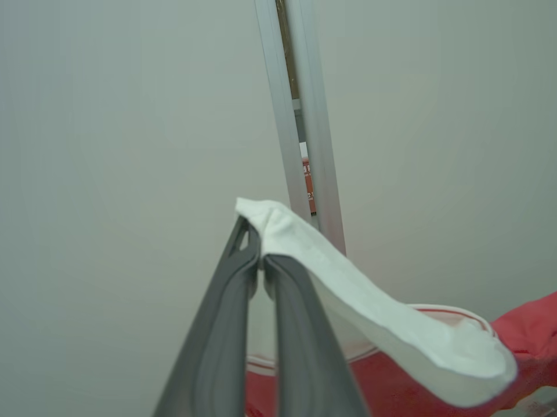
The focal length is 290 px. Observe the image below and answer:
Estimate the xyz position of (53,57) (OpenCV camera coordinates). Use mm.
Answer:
(-286, -194, 320)

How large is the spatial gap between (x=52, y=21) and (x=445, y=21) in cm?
57.9

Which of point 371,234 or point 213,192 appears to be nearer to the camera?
point 213,192

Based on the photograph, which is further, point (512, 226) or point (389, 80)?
point (512, 226)

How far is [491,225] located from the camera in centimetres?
54.7

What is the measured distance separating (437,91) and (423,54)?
64mm

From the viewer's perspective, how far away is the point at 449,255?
1.744 feet

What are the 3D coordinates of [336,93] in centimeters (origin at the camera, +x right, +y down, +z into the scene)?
(8.8, -17.6, 43.3)

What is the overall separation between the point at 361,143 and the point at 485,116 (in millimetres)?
240

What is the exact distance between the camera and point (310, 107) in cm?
42.8

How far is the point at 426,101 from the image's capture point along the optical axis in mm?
473

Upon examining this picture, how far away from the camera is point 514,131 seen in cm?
52.9

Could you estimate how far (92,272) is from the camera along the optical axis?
37.2 centimetres

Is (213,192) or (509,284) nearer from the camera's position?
(213,192)

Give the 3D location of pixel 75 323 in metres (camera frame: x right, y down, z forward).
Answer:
(-0.290, 0.166, 0.375)

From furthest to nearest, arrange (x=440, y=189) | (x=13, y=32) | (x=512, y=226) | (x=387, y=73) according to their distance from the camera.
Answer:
(x=512, y=226) > (x=440, y=189) > (x=387, y=73) > (x=13, y=32)

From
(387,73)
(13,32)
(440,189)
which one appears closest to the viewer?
(13,32)

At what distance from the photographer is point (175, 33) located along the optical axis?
0.357m

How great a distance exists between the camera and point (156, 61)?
0.356 meters

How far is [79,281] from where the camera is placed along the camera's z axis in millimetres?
368

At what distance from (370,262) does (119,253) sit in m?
0.394

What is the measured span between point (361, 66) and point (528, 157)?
374 mm

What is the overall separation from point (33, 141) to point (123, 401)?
0.403 meters
